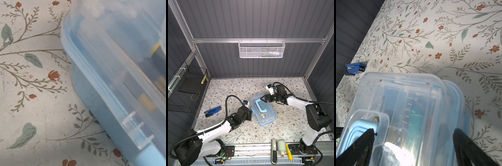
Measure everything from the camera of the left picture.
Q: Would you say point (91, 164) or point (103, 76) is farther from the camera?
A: point (91, 164)
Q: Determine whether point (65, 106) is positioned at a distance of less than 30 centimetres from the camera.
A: yes
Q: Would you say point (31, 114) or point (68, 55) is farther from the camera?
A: point (31, 114)
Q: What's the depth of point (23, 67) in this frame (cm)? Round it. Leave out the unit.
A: 24
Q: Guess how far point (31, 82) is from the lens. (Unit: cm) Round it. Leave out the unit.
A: 23
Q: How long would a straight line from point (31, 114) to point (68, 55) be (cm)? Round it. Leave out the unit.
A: 8
